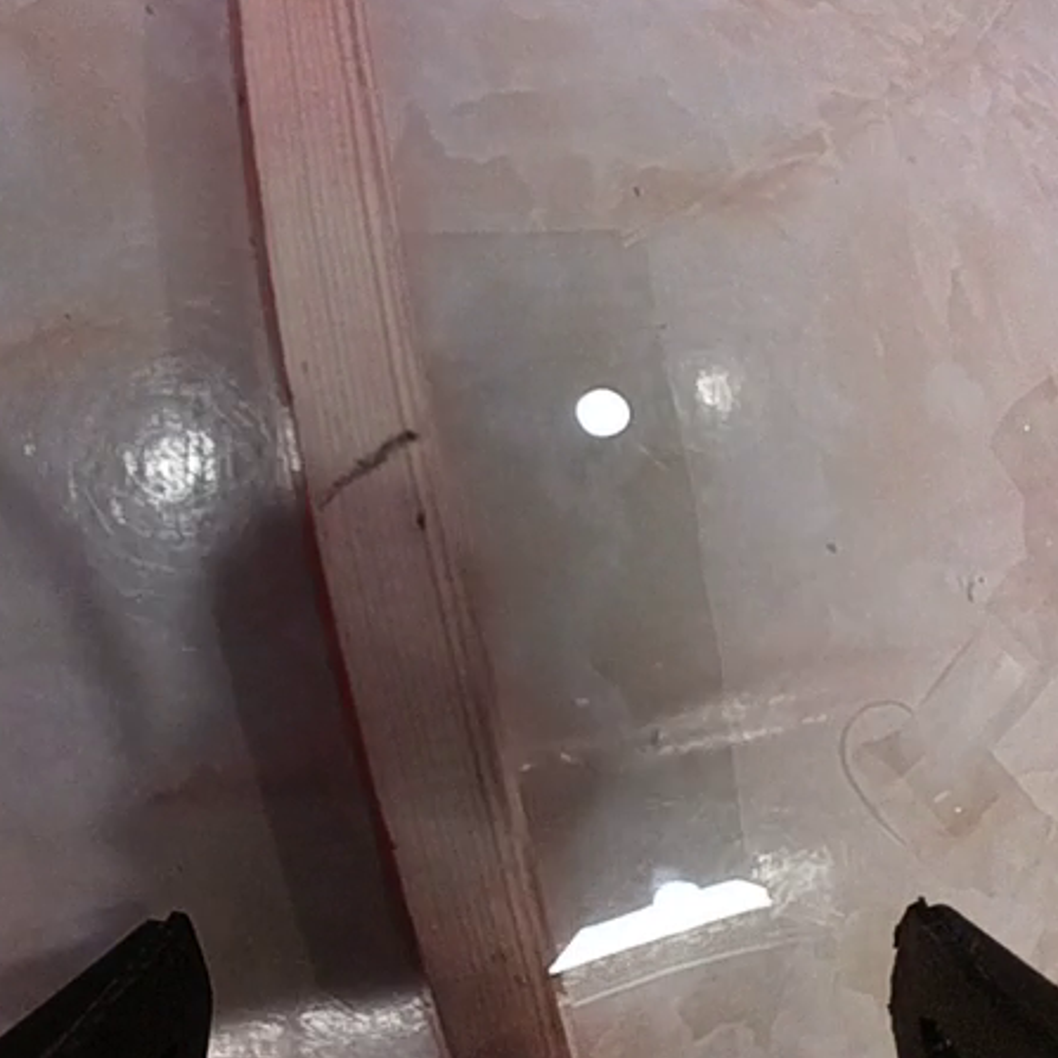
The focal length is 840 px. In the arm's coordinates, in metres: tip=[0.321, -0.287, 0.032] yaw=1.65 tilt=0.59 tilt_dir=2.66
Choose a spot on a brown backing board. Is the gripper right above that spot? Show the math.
Brown backing board: pixel (386, 521)
Going straight down, the gripper lands at: (494, 912)
Error right in the image ≈ -0.014 m
Error up in the image ≈ 0.057 m
Image right, in the arm's axes = (cos(yaw), sin(yaw)) = (cos(1.65), sin(1.65)) = (-0.079, 0.997)
Image up, in the arm's axes = (-sin(yaw), cos(yaw)) = (-0.997, -0.079)
Move = error right × image right + error up × image up = -0.014 × (-0.079, 0.997) + 0.057 × (-0.997, -0.079) = (-0.056, -0.018) m
Goal = tip + move = (0.321, -0.287) + (-0.056, -0.018) = (0.265, -0.305) m
Distance to move = √((-0.056)² + (-0.018)²) = 0.059 m
Lined up (within 0.02 m)? 0.059 ≥ 0.02, so no
